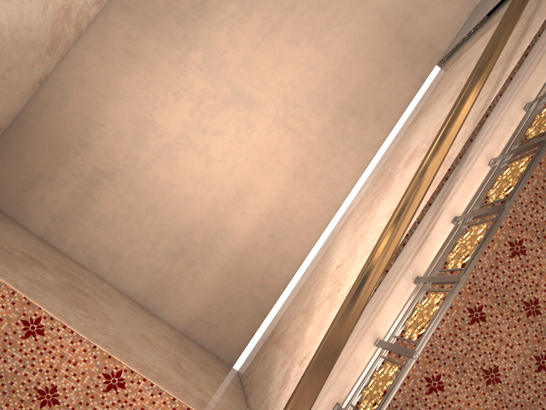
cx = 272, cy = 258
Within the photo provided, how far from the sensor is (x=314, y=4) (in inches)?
246

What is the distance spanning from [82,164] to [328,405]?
4.51 meters

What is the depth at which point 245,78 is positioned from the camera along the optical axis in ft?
19.9

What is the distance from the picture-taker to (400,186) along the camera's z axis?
13.6 feet

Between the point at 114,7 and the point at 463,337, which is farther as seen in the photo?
the point at 114,7

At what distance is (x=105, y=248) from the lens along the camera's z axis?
18.8 ft

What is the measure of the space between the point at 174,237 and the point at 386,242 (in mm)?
3686

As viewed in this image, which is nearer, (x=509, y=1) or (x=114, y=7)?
(x=509, y=1)

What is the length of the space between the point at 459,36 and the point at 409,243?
4436 mm

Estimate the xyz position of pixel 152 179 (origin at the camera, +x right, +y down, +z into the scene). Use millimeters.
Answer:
(-1498, -994, 5851)

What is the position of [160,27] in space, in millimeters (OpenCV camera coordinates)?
(-1429, -2943, 5980)

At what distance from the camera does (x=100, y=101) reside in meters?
5.83

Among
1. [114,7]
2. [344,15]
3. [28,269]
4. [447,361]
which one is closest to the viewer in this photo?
[447,361]

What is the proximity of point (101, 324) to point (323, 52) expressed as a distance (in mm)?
4685

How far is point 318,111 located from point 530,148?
3951 mm

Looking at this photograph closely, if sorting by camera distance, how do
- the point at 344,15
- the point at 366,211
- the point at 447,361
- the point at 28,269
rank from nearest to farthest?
the point at 447,361, the point at 28,269, the point at 366,211, the point at 344,15

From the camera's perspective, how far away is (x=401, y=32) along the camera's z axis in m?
6.39

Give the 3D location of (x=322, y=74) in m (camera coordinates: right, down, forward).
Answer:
(0.65, -2.44, 6.21)

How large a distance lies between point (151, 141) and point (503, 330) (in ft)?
14.9

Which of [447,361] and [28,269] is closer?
[447,361]

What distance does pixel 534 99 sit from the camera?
9.59 feet

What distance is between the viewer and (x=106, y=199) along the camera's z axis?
576cm

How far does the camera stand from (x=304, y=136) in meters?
6.13
